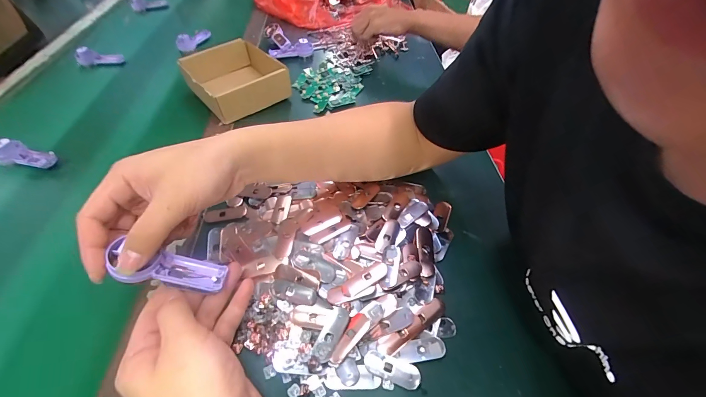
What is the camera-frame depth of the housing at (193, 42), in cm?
74.8
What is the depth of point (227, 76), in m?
0.553
